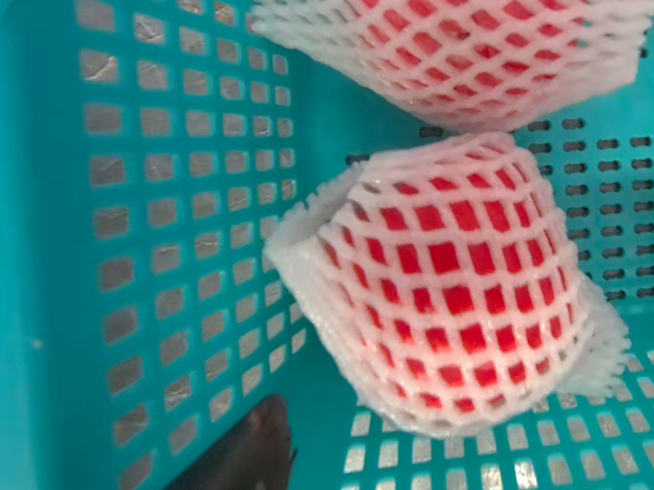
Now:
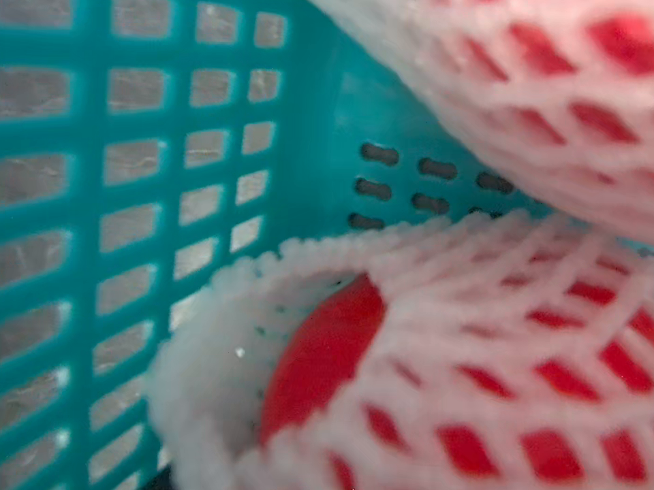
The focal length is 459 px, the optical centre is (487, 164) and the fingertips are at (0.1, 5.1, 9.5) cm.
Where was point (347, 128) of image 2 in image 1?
[331, 150]
